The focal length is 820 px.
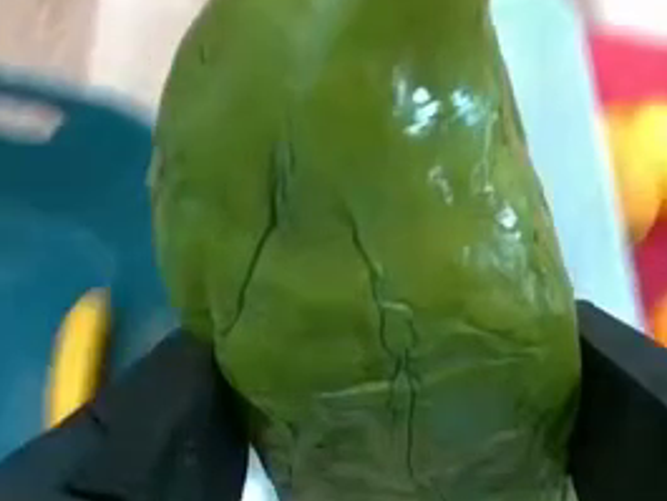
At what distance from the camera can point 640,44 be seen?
1.369 feet

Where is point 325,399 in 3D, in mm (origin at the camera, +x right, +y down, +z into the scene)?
(-1, 15, 87)

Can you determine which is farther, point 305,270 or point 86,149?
point 86,149

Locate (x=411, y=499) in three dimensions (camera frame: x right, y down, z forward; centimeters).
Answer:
(0.9, 2.8, 9.4)

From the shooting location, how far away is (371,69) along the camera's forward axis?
76 millimetres

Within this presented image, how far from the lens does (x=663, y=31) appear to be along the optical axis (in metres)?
0.520

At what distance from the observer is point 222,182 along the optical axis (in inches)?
3.25

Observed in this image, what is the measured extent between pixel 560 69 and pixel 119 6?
0.676 ft

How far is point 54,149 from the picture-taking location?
28.7 cm

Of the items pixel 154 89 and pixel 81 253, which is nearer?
pixel 81 253

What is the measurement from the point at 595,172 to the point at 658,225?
118 mm

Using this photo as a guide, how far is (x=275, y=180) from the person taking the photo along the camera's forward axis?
0.080m

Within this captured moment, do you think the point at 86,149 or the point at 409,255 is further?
the point at 86,149

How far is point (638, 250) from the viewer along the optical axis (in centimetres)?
42.8

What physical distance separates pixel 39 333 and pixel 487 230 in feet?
0.842

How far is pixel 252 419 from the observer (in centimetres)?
9.2

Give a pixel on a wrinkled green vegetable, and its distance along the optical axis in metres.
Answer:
[373, 235], 0.081 metres
